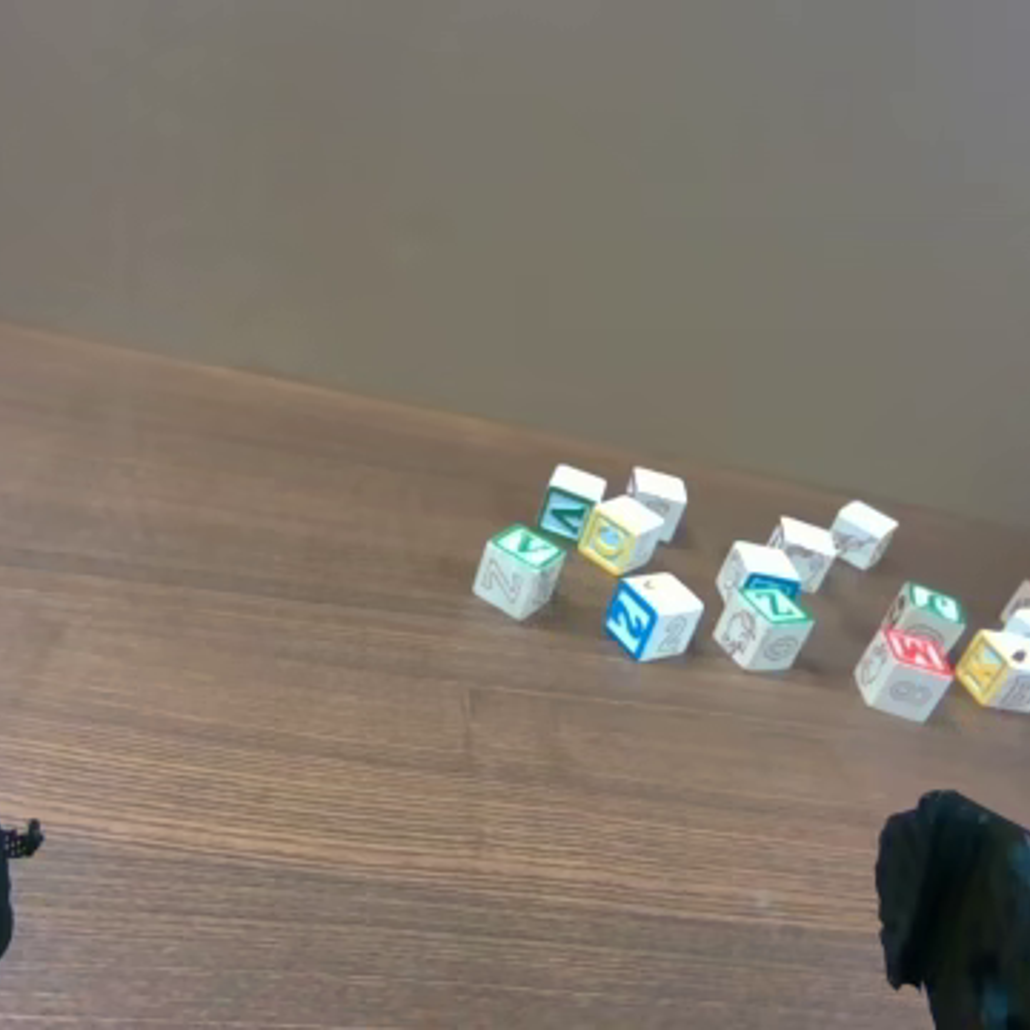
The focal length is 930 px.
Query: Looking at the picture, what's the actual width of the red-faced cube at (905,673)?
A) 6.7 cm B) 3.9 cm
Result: B
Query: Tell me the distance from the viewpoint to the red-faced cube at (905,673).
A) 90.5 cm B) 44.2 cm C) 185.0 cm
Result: B
